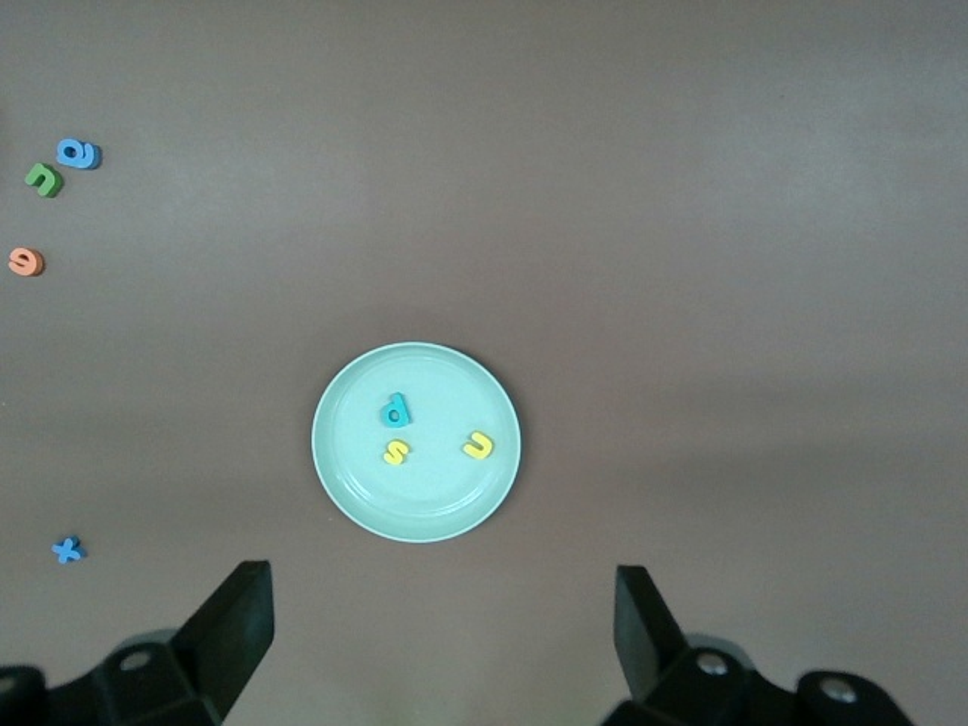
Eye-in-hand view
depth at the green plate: 58.6 cm
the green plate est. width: 20.0 cm
